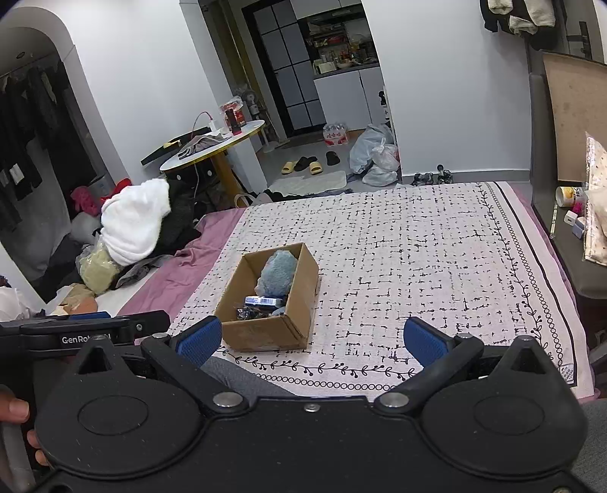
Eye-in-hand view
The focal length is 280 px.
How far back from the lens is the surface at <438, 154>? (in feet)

5.2

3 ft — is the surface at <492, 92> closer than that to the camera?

No

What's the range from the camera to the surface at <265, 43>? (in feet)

9.1

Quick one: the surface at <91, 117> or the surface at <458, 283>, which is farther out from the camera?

surface at <91, 117>

